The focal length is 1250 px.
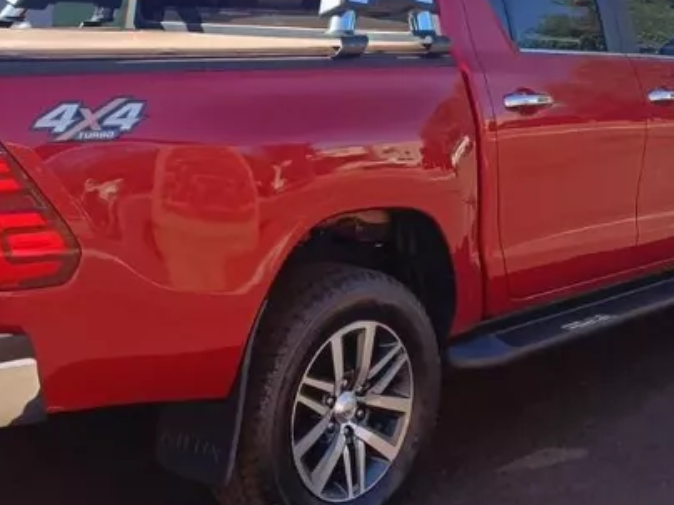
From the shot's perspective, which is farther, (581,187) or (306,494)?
(581,187)

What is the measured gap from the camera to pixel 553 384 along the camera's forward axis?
5770 millimetres

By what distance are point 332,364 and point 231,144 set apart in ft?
2.96

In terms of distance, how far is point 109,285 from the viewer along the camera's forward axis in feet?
10.7

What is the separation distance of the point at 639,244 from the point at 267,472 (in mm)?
2275

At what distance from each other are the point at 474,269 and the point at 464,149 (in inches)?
17.4

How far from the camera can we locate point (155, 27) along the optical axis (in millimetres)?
5342

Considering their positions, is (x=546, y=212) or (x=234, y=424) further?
(x=546, y=212)

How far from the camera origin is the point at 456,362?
439 centimetres

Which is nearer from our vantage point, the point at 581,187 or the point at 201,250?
the point at 201,250

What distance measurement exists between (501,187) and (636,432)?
134cm

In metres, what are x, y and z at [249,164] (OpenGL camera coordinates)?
(-0.25, 0.25, -3.52)

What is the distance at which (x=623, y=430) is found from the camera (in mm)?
5209

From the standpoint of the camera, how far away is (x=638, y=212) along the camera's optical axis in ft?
17.3

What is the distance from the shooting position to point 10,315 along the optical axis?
122 inches

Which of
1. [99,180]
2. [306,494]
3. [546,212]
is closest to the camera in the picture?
[99,180]

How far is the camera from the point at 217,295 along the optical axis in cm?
351

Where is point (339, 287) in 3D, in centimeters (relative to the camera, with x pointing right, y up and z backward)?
(1, -11, -392)

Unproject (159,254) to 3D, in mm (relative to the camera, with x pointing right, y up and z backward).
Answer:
(-476, -5, -3346)

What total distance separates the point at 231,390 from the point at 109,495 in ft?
3.39

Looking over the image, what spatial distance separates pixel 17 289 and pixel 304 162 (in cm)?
99

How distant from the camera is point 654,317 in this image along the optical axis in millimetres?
6922

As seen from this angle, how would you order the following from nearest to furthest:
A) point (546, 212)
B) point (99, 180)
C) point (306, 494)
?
1. point (99, 180)
2. point (306, 494)
3. point (546, 212)
